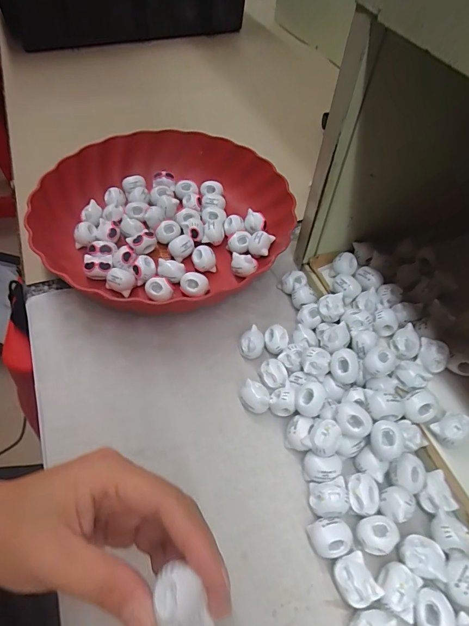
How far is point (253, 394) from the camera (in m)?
0.280
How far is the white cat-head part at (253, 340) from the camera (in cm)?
31.9
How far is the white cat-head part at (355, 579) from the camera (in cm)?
22.5
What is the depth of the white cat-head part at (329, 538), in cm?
23.8
